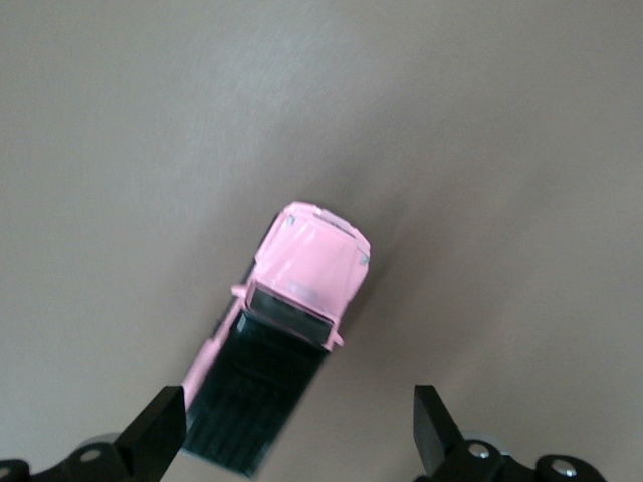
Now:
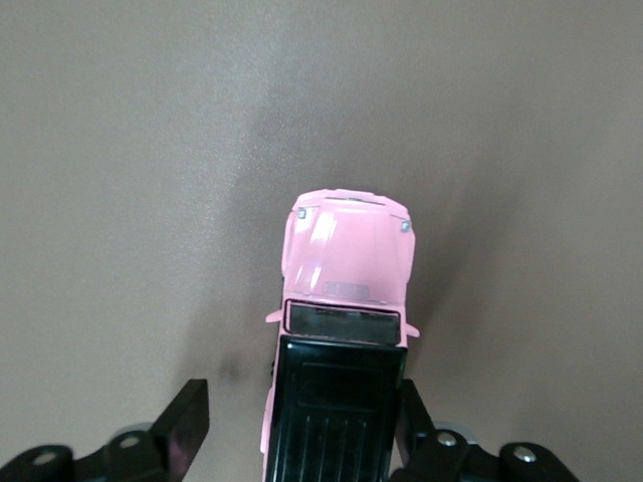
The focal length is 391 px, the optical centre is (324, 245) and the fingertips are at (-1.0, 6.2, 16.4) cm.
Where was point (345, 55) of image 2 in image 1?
[354, 95]
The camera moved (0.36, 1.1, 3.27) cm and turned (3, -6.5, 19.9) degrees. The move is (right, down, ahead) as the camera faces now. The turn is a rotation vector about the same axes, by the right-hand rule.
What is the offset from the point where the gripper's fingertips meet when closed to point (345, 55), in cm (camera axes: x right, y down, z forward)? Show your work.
Same point in image 1: (354, 95)
Lens distortion: small
Without the rotation = (354, 95) rotated by (-3, 6.5, -19.9) degrees = (348, 108)
Shift in y = 108 − 55 = 53 px
Pixels from centre = 108 − 245 = -137 px
Depth = (focal length × move down − pixels from centre × move ahead) / shift = (391 × 1.1 − (-137) × 3.27) / 53 = (430.1 − (-447.99)) / 53 = 878.09 / 53 = 16.6 cm
Right of the camera = (x − centre x) × depth / focal length = (345 − 324) × 16.6 / 391 = 0.9 cm
Down from the camera = (y − centre y) × depth / focal length = (55 − 245) × 16.6 / 391 = -8.1 cm
From the fingertips = (right, down, depth) − fingertips = (0.9, -8.1, 16.6) − (-1.0, 6.2, 16.4) = (1.9, -14.3, 0.2) cm
Between the fingers? no
